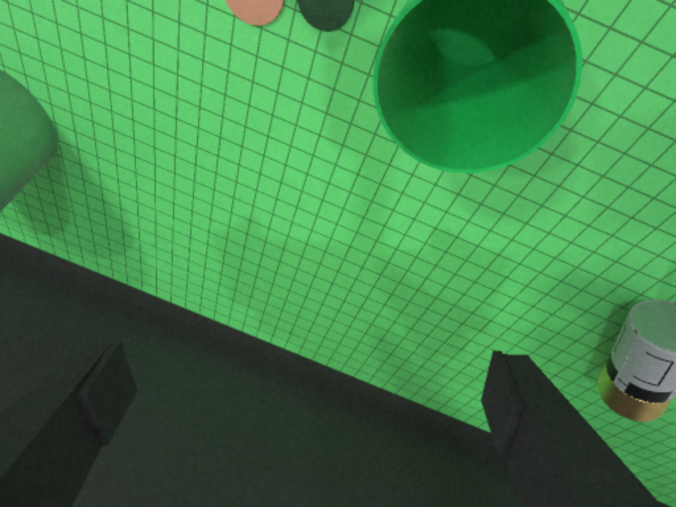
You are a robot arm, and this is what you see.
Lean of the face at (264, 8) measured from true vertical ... 90°
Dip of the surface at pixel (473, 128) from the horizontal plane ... 86°
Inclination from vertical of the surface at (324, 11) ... 90°
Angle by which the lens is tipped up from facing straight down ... 46°
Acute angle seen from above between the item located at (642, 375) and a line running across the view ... 82°
